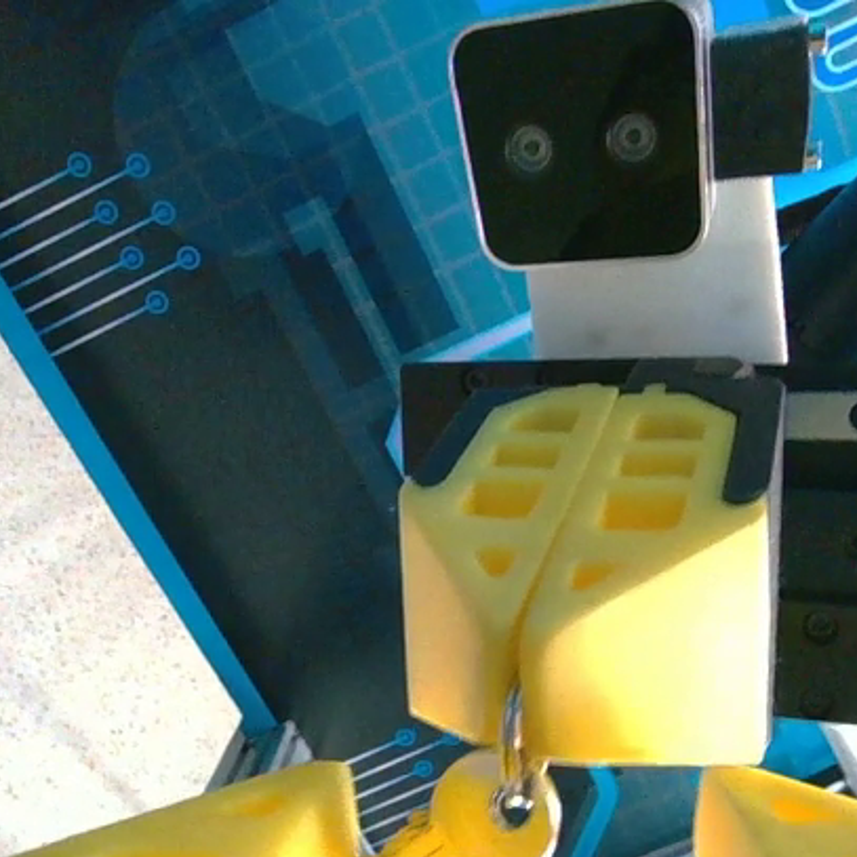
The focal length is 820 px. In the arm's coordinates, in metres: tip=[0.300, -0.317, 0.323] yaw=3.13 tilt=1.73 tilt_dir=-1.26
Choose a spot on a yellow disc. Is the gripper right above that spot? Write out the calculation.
Yellow disc: pixel (489, 815)
Where the gripper would land: (524, 805)
Gap right in the picture ≈ -0.001 m
Gap up in the picture ≈ -0.002 m
Picture right, in the arm's axes = (cos(yaw), sin(yaw)) = (cos(3.13), sin(3.13)) = (-1.000, 0.012)
Picture up, in the arm's axes = (-sin(yaw), cos(yaw)) = (-0.012, -1.000)
Move = gap right × picture right + gap up × picture up = -0.001 × (-1.000, 0.012) + (-0.002) × (-0.012, -1.000) = (0.001, 0.002) m
New position = tip + move = (0.300, -0.317) + (0.001, 0.002) = (0.301, -0.315) m
Length of the move = √(0.001² + 0.002²) = 0.002 m
Lined up (within 0.02 m)? 0.002 < 0.02, so yes
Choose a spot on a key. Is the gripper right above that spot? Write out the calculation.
Key: pixel (514, 742)
Where the gripper would land: (524, 805)
Gap right in the picture ≈ -0.008 m
Gap up in the picture ≈ -0.003 m
Picture right, in the arm's axes = (cos(yaw), sin(yaw)) = (cos(3.13), sin(3.13)) = (-1.000, 0.012)
Picture up, in the arm's axes = (-sin(yaw), cos(yaw)) = (-0.012, -1.000)
Move = gap right × picture right + gap up × picture up = -0.008 × (-1.000, 0.012) + (-0.003) × (-0.012, -1.000) = (0.008, 0.003) m
New position = tip + move = (0.300, -0.317) + (0.008, 0.003) = (0.308, -0.314) m
Length of the move = √(0.008² + 0.003²) = 0.009 m
Lined up (within 0.02 m)? 0.009 < 0.02, so yes
